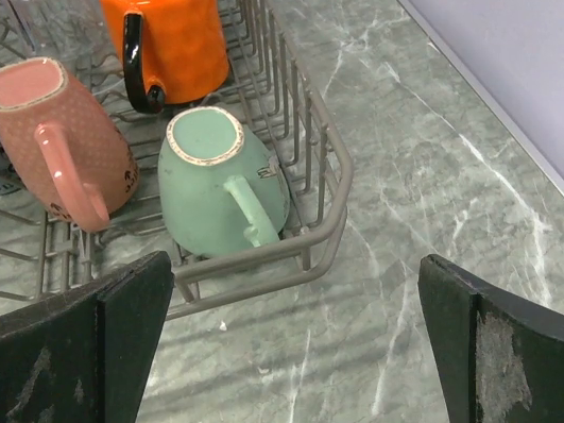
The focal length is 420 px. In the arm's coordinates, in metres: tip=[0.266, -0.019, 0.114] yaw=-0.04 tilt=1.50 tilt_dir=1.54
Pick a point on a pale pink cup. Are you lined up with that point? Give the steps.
Pale pink cup: pixel (67, 151)
Where the gripper would land, going straight down: (308, 352)
Gap right in the image ≈ -0.131 m
Gap up in the image ≈ 0.085 m
Image right, in the arm's axes = (cos(yaw), sin(yaw)) = (cos(-0.04), sin(-0.04)) = (0.999, -0.040)
Image up, in the arm's axes = (-sin(yaw), cos(yaw)) = (0.040, 0.999)
Move = gap right × image right + gap up × image up = -0.131 × (0.999, -0.040) + 0.085 × (0.040, 0.999) = (-0.127, 0.090) m
New position = tip + move = (0.266, -0.019) + (-0.127, 0.090) = (0.139, 0.071) m
Length of the move = √((-0.127)² + 0.090²) = 0.156 m
Lined up (within 0.02 m)? 0.156 ≥ 0.02, so no
